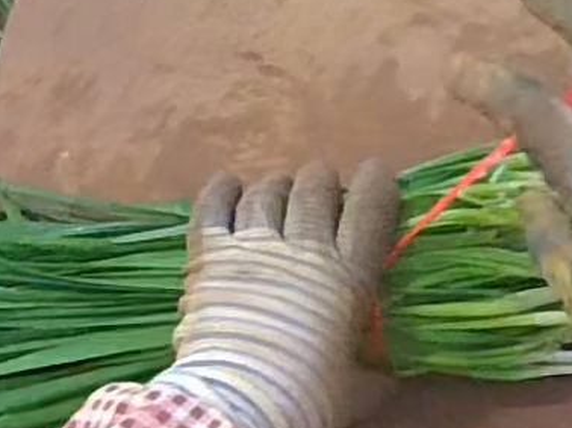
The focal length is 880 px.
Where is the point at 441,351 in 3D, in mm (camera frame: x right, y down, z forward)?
(76, 67, 422)

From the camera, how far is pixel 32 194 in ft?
1.667

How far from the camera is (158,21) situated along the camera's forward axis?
0.560 m

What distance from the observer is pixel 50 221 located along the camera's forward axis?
50.1 centimetres

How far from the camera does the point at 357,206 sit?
40.5cm

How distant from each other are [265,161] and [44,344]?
0.169 metres

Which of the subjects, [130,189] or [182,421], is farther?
[130,189]

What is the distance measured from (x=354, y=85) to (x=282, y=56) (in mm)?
49

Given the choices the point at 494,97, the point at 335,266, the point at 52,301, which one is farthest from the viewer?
the point at 52,301

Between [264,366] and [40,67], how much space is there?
27.8 centimetres

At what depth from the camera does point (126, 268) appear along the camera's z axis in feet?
1.428

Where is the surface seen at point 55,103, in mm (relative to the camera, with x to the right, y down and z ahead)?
(-140, -67, 538)

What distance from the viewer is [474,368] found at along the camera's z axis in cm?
42.8

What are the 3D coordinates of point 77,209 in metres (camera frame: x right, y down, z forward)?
(-0.120, -0.002, 0.508)

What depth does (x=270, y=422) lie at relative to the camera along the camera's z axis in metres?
0.354

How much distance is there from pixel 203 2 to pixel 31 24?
0.109 meters

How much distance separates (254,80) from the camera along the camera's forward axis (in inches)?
21.26

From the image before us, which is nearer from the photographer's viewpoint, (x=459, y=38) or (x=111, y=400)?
(x=111, y=400)

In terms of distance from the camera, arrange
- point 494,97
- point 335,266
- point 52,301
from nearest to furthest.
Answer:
point 494,97 → point 335,266 → point 52,301

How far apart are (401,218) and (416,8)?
21.2 centimetres

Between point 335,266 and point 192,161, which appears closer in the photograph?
point 335,266

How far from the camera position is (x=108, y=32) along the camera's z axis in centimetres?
55.7

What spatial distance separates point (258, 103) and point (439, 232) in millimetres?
174
